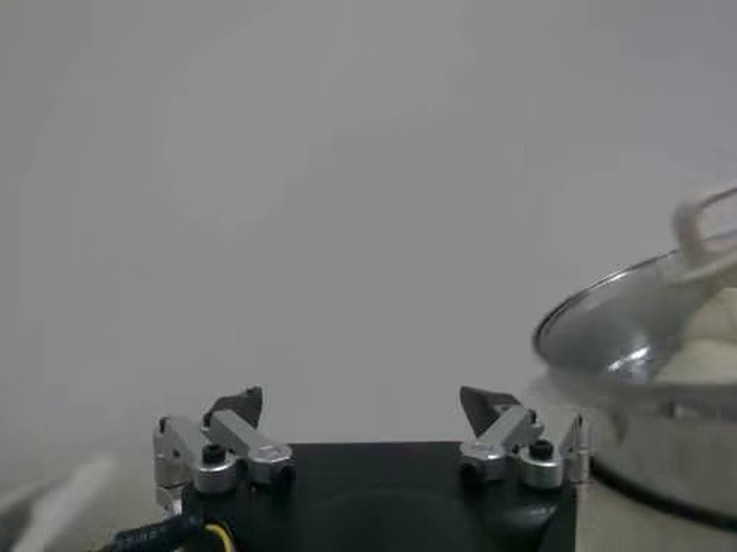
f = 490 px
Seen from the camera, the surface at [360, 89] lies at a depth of 59.3 centimetres.
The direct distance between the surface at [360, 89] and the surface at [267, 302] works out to 28.2 centimetres.
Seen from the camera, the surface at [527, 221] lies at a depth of 60.9 centimetres.
